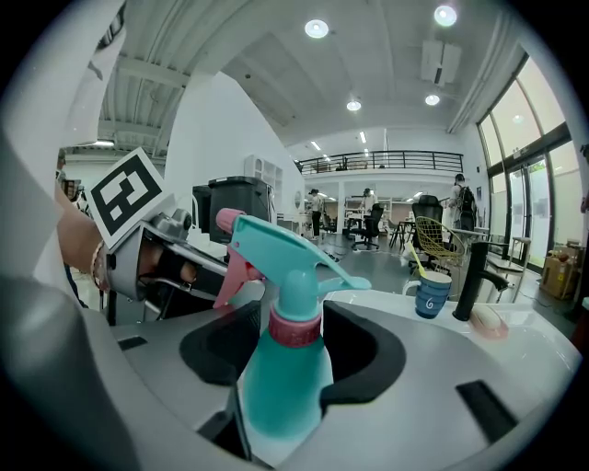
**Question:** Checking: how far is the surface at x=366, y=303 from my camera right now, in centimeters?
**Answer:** about 29.8 centimeters

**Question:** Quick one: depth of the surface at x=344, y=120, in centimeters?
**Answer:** about 425.1 centimeters

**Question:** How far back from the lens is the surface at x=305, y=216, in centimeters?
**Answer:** about 400.7 centimeters

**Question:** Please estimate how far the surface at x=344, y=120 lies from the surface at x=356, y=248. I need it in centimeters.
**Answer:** about 487.5 centimeters

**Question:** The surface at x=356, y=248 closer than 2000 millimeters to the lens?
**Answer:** no

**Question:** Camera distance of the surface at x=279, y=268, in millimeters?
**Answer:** about 85 millimeters

